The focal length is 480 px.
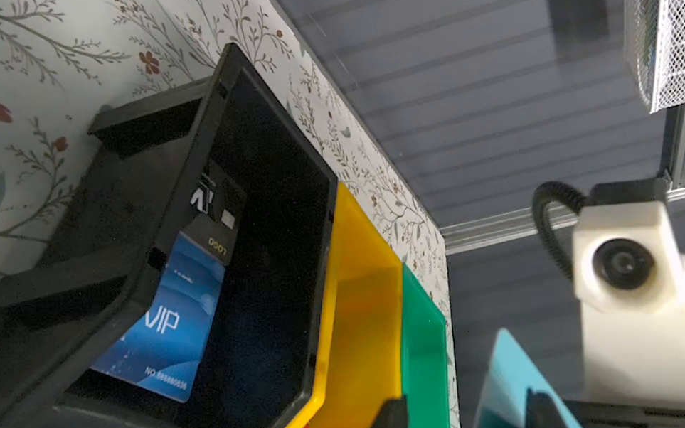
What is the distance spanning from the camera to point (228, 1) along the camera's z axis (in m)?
0.413

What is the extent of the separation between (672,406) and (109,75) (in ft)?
1.032

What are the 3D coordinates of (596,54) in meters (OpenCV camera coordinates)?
(0.323, -0.190, 0.541)

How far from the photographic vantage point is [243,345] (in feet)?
1.005

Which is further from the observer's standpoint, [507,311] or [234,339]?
[507,311]

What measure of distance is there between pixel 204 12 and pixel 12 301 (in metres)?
0.235

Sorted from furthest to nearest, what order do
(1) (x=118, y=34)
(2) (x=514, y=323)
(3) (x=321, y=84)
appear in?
(2) (x=514, y=323)
(3) (x=321, y=84)
(1) (x=118, y=34)

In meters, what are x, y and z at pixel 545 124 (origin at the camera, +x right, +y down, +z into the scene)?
(0.298, -0.123, 0.653)

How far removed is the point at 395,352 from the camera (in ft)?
1.266

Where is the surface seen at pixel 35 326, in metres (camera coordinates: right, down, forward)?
(-0.111, 0.037, 0.224)

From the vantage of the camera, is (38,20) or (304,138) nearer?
(38,20)

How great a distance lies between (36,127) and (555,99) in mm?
567

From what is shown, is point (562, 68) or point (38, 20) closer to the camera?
point (38, 20)

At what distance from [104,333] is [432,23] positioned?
449 millimetres

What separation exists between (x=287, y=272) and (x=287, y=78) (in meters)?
0.224

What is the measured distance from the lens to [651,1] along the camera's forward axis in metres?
0.355

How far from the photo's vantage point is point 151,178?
24.8cm

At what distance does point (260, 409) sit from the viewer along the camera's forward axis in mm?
277

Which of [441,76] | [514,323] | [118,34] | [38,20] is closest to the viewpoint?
[38,20]

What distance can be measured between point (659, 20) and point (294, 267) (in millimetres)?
351

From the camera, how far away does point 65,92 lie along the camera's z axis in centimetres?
27.6

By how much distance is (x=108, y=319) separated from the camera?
0.632 ft

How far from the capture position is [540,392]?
0.298 feet
